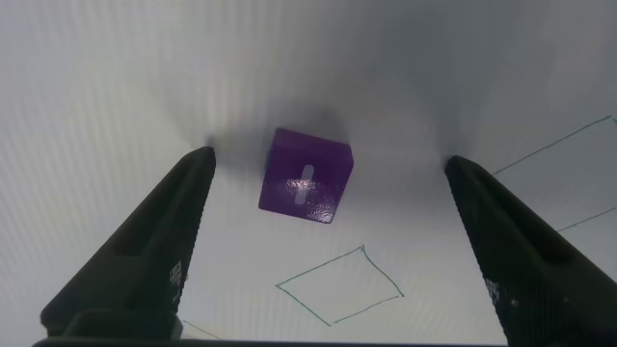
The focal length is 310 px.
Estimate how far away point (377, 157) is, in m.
0.126
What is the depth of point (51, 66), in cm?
11.1
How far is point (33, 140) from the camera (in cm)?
12.7
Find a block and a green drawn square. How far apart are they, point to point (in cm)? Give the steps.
Block: at (309, 167), depth ≈ 11.1 cm
Green drawn square: at (345, 285), depth ≈ 16.6 cm
Gap across the image ≈ 6.4 cm
Depth gap = 16.6 - 11.1 = 5.5 cm
Distance = √(gap across the image² + depth gap²) = √(6.4² + 5.5²) = 8.4 cm
